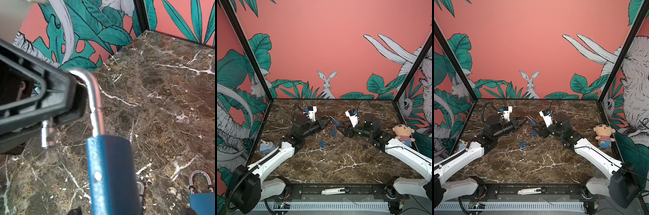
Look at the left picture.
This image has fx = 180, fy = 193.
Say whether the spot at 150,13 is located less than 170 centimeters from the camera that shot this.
Yes
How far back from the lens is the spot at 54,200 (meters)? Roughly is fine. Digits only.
0.40
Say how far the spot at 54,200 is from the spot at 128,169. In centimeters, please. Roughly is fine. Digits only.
38
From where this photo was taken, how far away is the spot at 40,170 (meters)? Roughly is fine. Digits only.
0.47
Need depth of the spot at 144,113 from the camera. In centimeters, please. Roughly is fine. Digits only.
46
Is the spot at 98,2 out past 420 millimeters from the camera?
Yes
